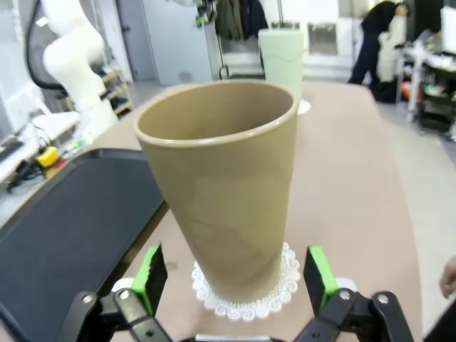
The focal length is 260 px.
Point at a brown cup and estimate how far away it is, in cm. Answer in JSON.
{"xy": [216, 139], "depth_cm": 9.6}
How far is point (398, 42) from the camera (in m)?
2.75
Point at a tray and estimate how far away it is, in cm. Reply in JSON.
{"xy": [65, 244], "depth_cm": 27.3}
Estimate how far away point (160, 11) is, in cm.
330.7
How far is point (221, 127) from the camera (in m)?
0.18
